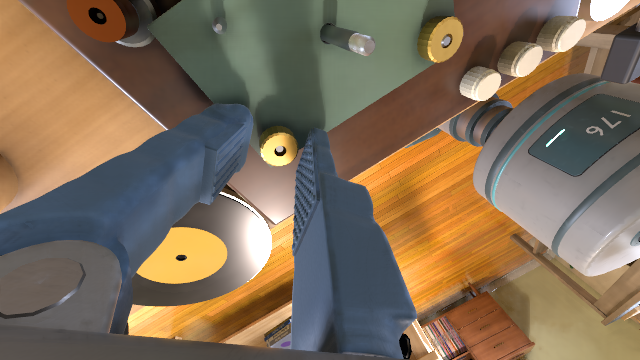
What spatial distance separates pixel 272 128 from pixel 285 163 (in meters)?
0.020

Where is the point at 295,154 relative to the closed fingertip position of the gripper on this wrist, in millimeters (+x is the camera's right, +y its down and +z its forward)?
(-3, 4, -10)

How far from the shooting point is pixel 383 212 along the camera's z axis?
5.288 feet

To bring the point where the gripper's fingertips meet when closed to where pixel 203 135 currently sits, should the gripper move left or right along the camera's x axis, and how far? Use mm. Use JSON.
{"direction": "left", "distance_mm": 33}

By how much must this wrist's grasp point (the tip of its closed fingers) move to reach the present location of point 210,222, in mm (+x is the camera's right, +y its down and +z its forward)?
(-92, 58, 79)

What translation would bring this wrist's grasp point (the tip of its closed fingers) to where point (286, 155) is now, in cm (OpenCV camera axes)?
(-0.8, 0.4, -1.2)

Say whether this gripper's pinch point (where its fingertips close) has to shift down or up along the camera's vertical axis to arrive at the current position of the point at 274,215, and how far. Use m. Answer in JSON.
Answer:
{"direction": "down", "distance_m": 0.048}

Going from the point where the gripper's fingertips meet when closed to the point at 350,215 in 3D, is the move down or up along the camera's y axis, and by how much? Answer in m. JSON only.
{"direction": "down", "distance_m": 0.029}

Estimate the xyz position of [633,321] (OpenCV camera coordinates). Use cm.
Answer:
(321.7, 145.2, 242.5)

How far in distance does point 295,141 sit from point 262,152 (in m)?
0.019

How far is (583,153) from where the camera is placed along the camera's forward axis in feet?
1.294

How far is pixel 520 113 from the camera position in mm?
490

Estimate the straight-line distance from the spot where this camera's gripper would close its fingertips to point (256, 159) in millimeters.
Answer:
39

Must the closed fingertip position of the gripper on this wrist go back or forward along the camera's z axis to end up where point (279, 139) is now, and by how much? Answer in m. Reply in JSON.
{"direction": "back", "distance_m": 0.019}

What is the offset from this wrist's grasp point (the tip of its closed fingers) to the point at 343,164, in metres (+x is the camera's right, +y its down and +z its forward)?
(0.030, 0.006, 0.044)

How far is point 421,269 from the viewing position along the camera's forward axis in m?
2.309

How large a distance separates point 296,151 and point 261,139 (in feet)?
0.065

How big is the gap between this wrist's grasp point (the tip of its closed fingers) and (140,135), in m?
0.122

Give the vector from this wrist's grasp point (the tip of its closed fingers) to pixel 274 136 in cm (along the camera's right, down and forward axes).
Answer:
(-1.3, -0.5, -2.0)

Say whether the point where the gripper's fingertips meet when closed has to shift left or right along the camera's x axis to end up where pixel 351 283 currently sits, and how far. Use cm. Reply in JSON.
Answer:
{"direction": "right", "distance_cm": 1.8}
